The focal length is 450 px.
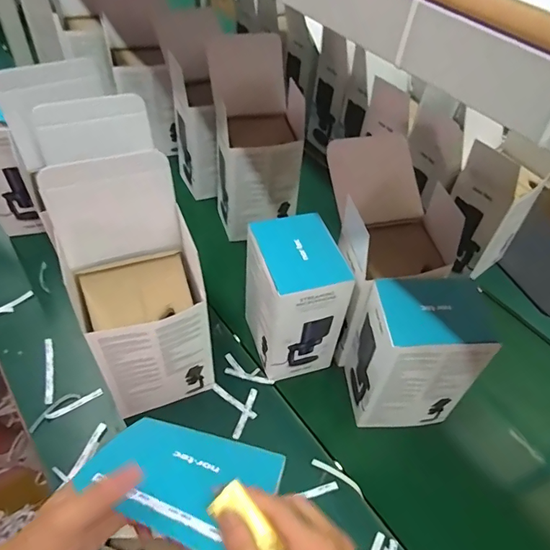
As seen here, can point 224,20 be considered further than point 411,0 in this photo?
Yes

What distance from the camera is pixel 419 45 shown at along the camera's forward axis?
27.6 cm

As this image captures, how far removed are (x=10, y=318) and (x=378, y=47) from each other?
2.626 feet

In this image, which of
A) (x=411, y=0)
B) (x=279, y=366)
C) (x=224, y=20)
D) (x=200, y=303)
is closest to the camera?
(x=411, y=0)

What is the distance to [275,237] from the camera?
658 mm

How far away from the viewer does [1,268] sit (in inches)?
41.45

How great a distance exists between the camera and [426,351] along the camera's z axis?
1.839ft

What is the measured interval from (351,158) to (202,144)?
414 mm

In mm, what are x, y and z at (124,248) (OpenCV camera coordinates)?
(-194, -34, 593)

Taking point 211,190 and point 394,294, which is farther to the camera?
point 211,190

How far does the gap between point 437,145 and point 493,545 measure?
0.857 meters

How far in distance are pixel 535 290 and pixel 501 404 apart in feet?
2.246

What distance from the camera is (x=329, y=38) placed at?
3.553ft

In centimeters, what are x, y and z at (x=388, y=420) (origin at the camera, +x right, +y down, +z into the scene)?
(18.1, 23.3, 70.1)

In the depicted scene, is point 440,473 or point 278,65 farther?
point 440,473

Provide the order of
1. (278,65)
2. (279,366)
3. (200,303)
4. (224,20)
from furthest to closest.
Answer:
(224,20) > (278,65) > (279,366) > (200,303)

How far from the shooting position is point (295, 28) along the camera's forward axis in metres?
1.214

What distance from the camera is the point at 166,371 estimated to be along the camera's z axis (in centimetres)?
63.8

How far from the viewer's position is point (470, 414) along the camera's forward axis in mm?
1594

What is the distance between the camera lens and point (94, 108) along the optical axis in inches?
24.69

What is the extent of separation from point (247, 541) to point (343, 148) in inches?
22.58

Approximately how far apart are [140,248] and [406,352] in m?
0.371

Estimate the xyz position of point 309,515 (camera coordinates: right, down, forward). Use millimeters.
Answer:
(24, 168, 305)
